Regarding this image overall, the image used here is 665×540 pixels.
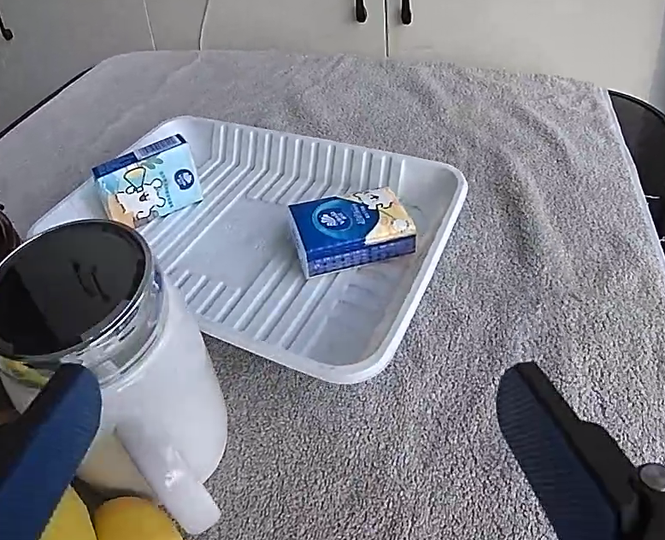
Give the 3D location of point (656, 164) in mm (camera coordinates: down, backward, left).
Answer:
(-94, -430, -315)

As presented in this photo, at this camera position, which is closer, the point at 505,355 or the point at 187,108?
the point at 505,355

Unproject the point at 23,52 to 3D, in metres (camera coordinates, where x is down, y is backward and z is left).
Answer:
(-0.422, -0.839, 0.610)

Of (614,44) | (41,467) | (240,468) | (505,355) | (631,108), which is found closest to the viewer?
(41,467)

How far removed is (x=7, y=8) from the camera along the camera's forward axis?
2.534 ft

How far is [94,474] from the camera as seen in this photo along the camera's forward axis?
0.651 feet

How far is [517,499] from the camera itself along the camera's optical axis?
8.85 inches

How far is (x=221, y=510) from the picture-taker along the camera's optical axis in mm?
229

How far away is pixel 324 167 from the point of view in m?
0.410

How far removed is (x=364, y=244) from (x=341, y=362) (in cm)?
7.9

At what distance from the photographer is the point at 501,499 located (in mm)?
226

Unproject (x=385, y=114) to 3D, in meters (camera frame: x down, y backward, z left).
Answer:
(-0.153, -0.499, -0.053)

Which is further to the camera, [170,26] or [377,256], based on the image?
[170,26]

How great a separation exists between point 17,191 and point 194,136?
0.188 m

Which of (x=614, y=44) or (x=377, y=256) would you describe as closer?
(x=377, y=256)

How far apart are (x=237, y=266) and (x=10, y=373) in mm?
199

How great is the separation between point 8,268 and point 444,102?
44.3cm

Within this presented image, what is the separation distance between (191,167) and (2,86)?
86.3 centimetres

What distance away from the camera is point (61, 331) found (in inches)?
6.28

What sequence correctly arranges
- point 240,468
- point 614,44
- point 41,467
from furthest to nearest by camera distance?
point 614,44 → point 240,468 → point 41,467

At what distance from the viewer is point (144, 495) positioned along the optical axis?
0.214m

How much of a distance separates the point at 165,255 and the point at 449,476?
0.243 meters

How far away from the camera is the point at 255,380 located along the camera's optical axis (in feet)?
0.940
